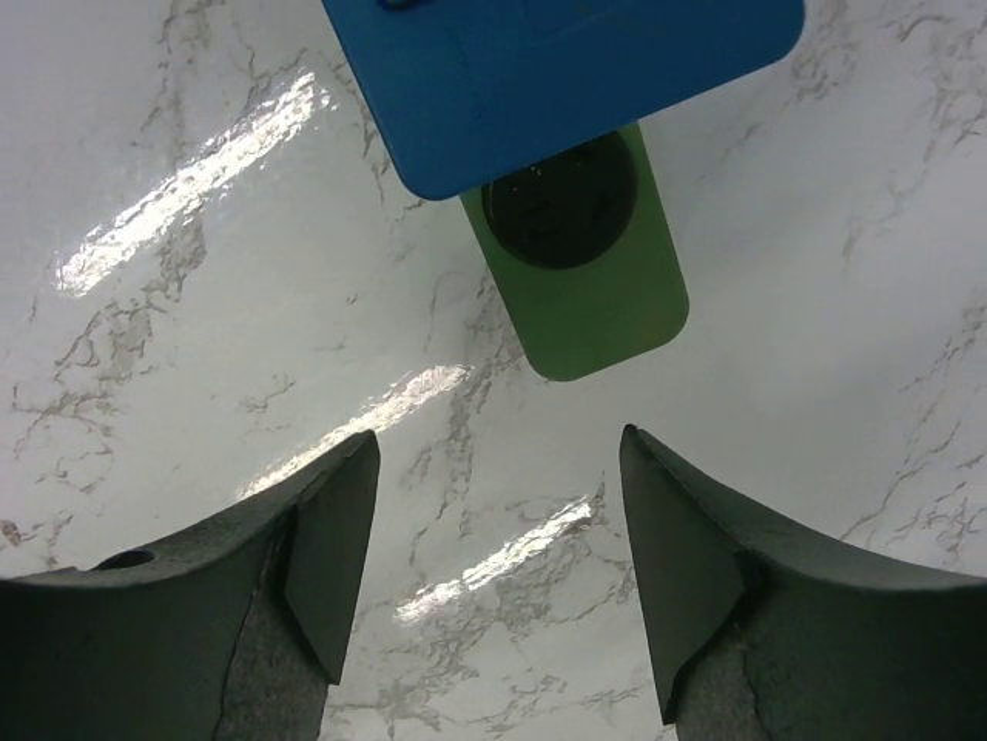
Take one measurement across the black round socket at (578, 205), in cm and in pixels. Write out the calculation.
Actual size ~ 3.6 cm
Edges: (498, 240), (636, 181)
Apparent size = sqrt((636 - 498)**2 + (240 - 181)**2) = 150 px
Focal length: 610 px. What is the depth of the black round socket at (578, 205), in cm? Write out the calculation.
Depth = focal length * actual size / apparent size = 610 * 3.6 / 150 = 14.6 cm
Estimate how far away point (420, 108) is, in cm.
7.8
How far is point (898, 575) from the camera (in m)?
0.07
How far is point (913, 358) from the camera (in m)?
0.20
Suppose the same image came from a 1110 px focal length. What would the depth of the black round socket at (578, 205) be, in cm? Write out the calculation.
Depth = focal length * actual size / apparent size = 1110 * 3.6 / 150 = 26.6 cm
